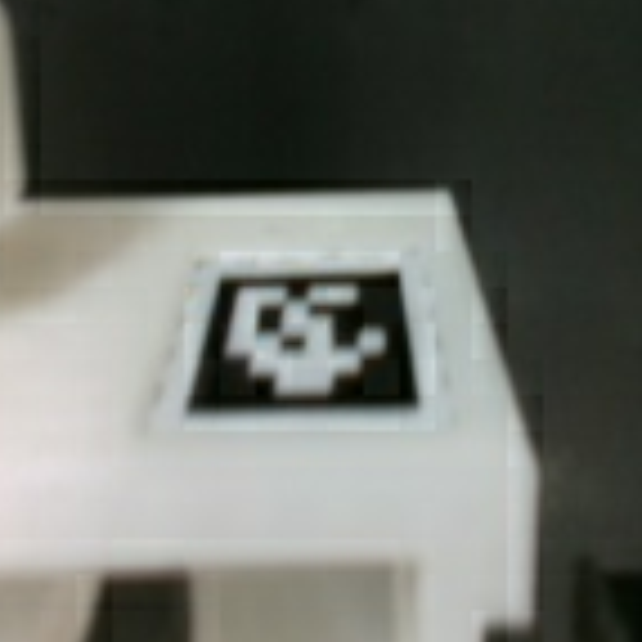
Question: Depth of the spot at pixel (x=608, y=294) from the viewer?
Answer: 0.147 metres

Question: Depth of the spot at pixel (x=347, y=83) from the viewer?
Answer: 0.138 metres

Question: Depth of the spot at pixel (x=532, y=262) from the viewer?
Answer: 0.146 metres

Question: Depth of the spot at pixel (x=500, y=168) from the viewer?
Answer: 0.142 metres

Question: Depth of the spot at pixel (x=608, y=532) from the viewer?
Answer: 0.161 metres

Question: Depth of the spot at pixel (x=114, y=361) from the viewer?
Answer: 0.066 metres

